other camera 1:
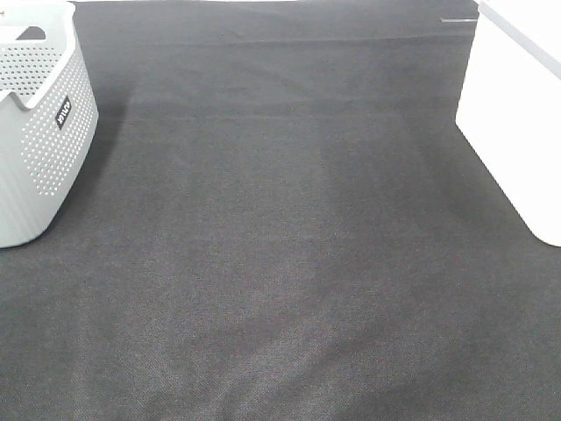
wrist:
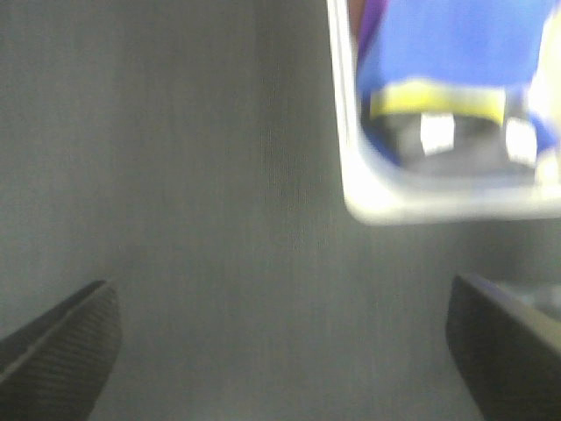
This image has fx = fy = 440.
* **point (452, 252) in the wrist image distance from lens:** 44 cm
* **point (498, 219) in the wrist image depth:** 44 cm
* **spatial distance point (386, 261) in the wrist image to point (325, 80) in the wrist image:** 21 cm
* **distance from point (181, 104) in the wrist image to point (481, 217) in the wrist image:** 34 cm
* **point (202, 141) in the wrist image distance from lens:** 48 cm
